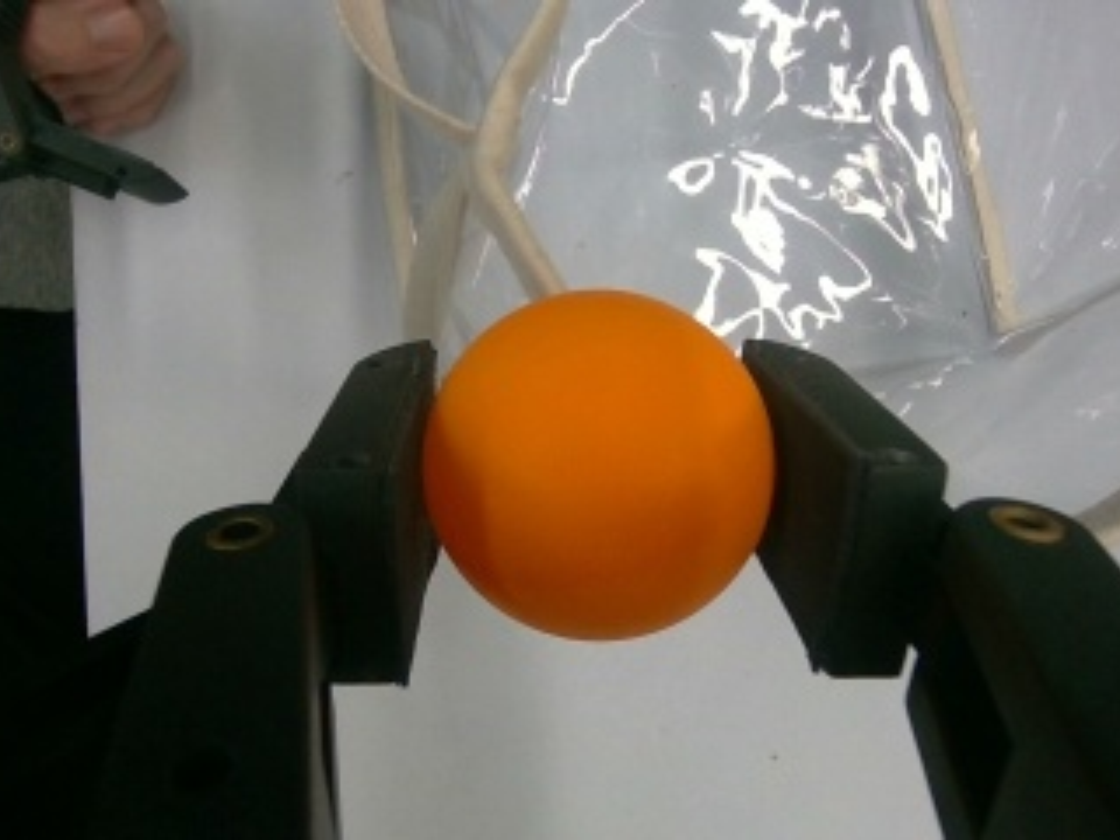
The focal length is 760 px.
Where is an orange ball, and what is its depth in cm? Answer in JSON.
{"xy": [600, 435], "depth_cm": 8.5}
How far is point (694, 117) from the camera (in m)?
0.334
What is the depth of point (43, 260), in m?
1.056
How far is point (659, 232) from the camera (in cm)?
33.1
